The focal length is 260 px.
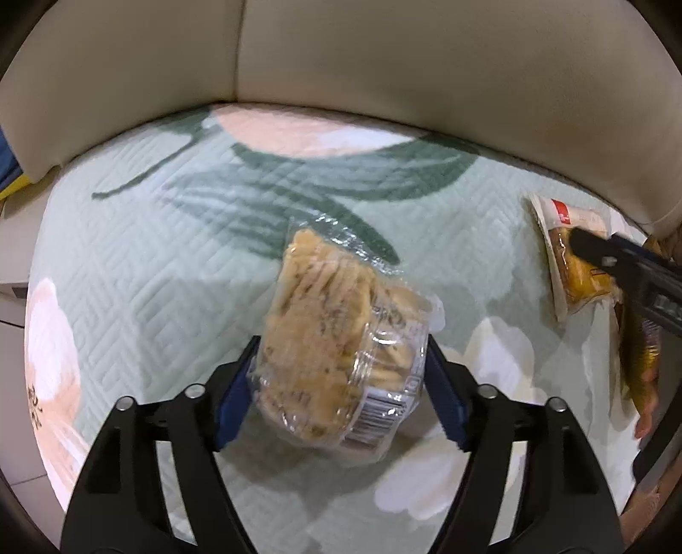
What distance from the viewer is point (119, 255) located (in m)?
0.117

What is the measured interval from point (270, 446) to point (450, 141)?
250mm

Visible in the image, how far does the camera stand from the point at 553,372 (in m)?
0.147

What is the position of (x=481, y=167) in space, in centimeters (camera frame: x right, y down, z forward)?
(11.8, -9.5, 18.5)

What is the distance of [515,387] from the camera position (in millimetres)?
136

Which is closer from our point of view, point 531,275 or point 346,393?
point 346,393

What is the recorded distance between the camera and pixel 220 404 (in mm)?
72

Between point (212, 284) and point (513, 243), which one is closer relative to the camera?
point (212, 284)

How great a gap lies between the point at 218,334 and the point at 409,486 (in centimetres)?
13.3

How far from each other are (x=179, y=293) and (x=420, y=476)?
166mm

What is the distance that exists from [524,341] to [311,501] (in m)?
0.165

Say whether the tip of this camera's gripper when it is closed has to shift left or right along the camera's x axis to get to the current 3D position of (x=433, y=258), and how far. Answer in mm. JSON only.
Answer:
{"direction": "right", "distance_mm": 56}

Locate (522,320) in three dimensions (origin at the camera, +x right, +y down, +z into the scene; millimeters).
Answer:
(126, 28, 151)

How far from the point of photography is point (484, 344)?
5.52 inches

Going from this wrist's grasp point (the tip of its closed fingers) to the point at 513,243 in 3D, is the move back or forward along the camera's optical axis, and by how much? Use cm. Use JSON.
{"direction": "forward", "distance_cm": 4.1}

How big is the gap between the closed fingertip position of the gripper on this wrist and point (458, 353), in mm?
69

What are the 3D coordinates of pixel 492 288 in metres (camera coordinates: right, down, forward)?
(0.099, 0.006, 0.153)

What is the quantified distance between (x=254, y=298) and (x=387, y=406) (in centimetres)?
8.1

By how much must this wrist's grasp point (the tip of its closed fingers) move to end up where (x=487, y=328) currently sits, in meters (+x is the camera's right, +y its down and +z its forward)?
(0.091, -0.005, 0.013)

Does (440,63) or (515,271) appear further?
(515,271)

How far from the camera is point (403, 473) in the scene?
0.113 m

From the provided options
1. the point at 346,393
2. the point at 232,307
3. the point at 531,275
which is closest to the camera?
the point at 346,393

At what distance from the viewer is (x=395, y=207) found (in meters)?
0.157

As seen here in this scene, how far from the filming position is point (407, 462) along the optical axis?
0.116 m

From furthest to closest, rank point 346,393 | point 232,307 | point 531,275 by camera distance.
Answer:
point 531,275
point 232,307
point 346,393

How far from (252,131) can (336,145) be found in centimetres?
6.0

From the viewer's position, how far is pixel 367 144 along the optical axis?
16.5 centimetres
